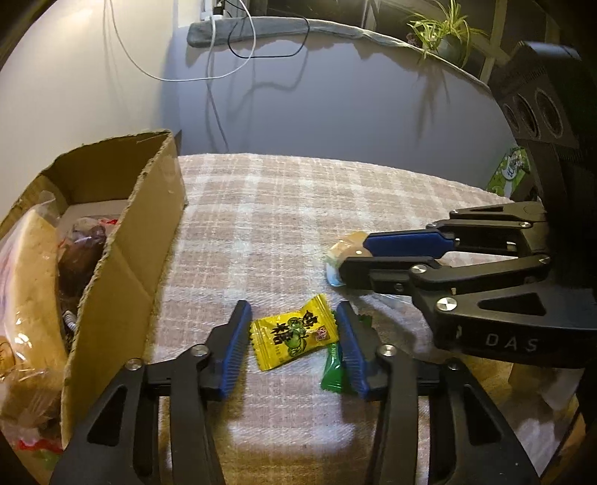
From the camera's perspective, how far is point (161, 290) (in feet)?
0.411

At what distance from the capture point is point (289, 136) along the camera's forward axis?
1.980ft

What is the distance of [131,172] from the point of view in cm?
15.2

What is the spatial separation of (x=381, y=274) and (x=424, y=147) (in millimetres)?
707

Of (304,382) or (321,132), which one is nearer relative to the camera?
(304,382)

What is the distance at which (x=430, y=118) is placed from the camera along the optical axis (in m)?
0.519

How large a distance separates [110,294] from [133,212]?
4.0cm

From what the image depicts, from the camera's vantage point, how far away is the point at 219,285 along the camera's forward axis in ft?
0.437

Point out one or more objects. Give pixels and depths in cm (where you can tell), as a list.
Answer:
- open cardboard box [149,239]: 10.8 cm
- pack [337,257]
- green candy [332,369]: 10.8 cm
- green carton [510,172]
- yellow candy [295,335]: 11.2 cm

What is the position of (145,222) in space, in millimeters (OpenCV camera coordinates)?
(-79, -14, 103)

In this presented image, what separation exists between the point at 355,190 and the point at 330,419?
0.610 feet

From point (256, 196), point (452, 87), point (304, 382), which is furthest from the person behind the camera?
point (452, 87)

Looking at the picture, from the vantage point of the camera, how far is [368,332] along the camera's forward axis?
91mm

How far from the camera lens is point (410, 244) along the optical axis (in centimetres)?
12.1

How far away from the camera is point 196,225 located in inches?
6.32

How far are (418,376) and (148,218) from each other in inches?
5.67

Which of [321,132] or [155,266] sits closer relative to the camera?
[155,266]

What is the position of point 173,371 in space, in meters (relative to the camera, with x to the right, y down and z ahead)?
(-0.042, 0.043, 0.063)
